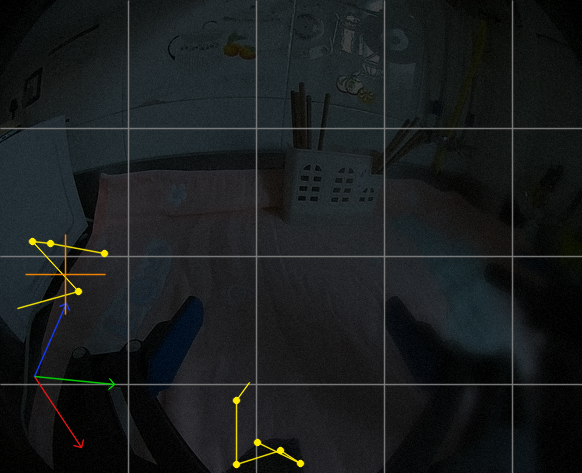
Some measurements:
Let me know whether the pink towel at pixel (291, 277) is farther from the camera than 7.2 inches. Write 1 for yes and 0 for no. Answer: 1
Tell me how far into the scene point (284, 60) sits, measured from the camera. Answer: 12.9 inches.
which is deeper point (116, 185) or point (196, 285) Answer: Point (116, 185).
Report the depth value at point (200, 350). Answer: 7.8 inches.
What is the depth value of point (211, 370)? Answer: 7.1 inches.
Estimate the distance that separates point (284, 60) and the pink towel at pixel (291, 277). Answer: 15.3 inches.
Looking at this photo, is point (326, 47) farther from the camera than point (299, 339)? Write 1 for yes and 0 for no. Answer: 1
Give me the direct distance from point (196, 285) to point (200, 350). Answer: 3.8 inches.
